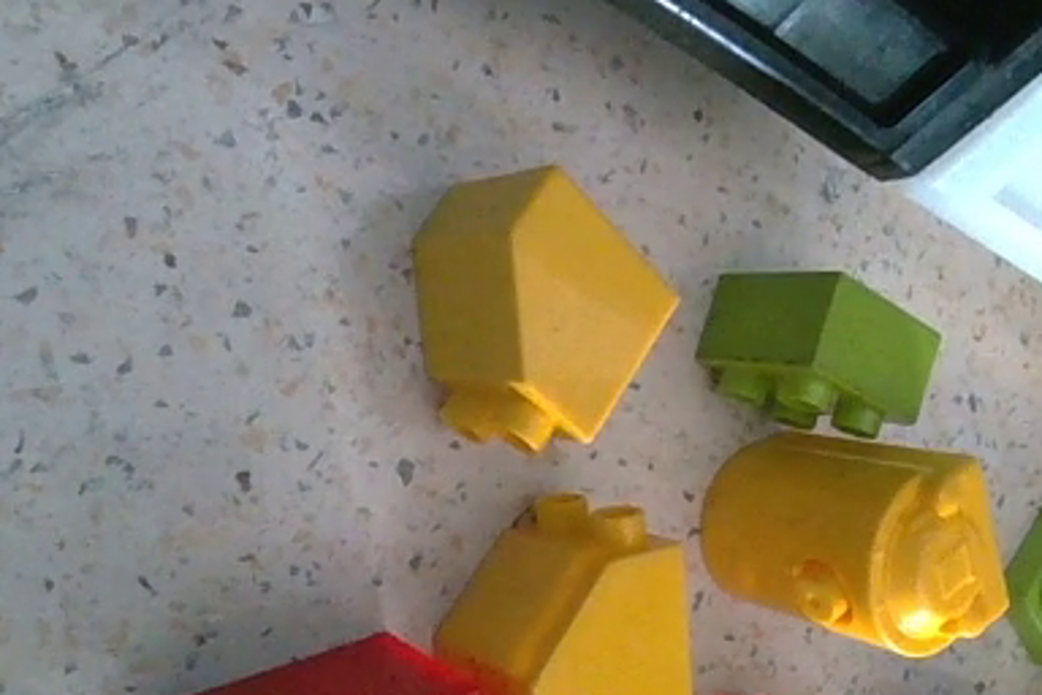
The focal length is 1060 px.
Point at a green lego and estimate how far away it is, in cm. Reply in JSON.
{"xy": [804, 348], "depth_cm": 19.0}
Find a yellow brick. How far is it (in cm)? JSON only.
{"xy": [568, 625], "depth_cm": 16.1}
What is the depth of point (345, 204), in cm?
17.1
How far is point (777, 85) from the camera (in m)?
0.182
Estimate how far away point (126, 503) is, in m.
0.155
